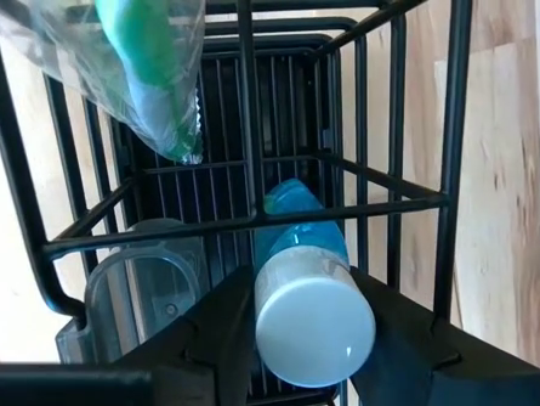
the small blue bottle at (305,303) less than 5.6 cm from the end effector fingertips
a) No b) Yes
b
